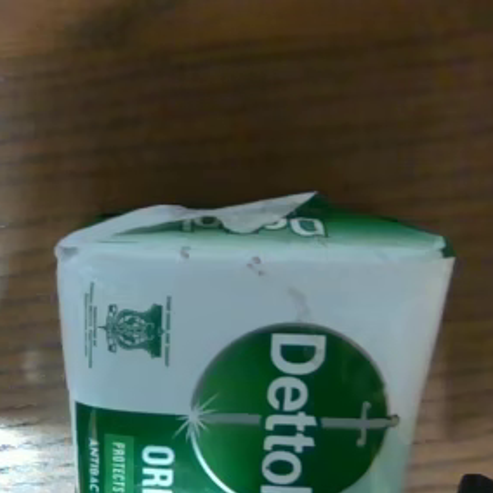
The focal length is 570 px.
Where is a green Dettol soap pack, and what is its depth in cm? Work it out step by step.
Pixel: (250, 313)
Endpoints: (72, 409), (417, 409)
Span in the image = 417 − 72 = 345 px
Actual span ≈ 4.9 cm
Depth = focal length × actual span / span in the image = 570 × 4.9 / 345 = 8.1 cm
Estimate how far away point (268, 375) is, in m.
0.077
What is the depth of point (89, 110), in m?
0.097
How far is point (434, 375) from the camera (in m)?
0.106
